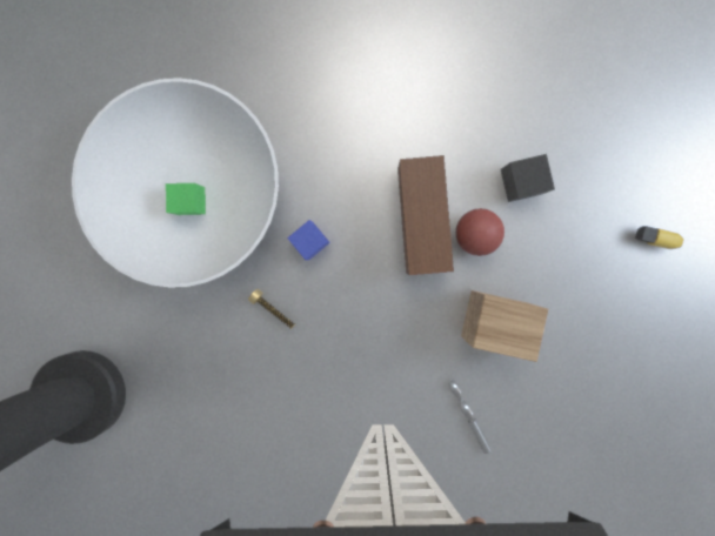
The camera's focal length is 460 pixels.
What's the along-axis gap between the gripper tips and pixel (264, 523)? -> Roughly 24.0 centimeters
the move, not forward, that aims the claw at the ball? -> Right: 10.7 centimeters; up: 0.8 centimeters
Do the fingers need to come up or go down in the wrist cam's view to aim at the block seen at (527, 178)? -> Up
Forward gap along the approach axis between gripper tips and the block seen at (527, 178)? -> Roughly 29.3 centimeters
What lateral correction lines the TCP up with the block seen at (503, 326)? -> Right: 12.3 centimeters
